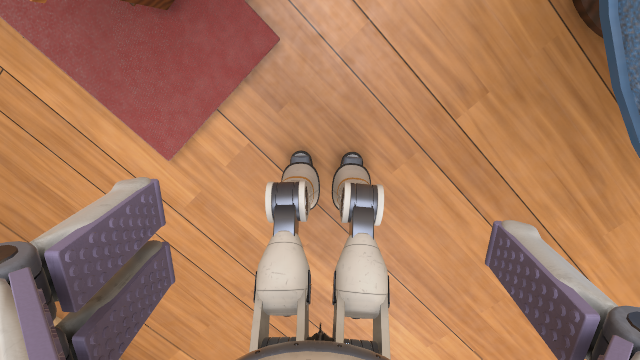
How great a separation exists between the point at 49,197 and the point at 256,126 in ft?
2.654

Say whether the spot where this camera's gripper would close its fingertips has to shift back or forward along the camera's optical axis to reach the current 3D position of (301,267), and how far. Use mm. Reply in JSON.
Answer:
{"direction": "forward", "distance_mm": 532}

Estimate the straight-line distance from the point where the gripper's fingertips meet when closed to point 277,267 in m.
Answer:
0.542

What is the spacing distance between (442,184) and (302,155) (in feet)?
1.591

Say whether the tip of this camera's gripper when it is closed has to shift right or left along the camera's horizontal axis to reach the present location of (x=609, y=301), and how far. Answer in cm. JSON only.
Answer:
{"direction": "right", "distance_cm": 7.0}

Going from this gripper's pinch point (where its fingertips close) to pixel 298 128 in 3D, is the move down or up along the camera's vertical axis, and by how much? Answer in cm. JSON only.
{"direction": "up", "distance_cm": 18.8}

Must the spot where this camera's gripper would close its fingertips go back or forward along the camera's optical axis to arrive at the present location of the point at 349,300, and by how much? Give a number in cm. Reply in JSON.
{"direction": "forward", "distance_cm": 50.2}

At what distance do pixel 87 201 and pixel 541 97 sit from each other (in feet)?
5.121

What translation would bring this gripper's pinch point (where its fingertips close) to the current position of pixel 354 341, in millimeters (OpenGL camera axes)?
(59, -267, -488)

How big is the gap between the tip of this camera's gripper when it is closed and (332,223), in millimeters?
1123

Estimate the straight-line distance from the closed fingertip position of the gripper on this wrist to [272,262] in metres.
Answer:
0.550

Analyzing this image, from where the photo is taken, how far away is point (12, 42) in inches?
41.51

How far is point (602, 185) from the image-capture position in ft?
3.808

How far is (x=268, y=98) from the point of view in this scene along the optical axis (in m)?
1.091

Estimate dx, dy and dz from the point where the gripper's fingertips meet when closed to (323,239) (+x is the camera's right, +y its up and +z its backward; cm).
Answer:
(1.0, -19.7, -114.0)

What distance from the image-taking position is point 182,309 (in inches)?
55.55

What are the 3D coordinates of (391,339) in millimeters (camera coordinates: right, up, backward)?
(296, -660, -1433)

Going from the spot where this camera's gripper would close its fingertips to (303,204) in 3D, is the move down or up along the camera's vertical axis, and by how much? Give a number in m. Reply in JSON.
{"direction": "down", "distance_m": 0.031}

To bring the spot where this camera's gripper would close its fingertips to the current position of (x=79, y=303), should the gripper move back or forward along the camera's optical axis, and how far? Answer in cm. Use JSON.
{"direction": "back", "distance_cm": 4.4}

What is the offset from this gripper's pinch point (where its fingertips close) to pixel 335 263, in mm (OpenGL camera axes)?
(56, -294, -1176)
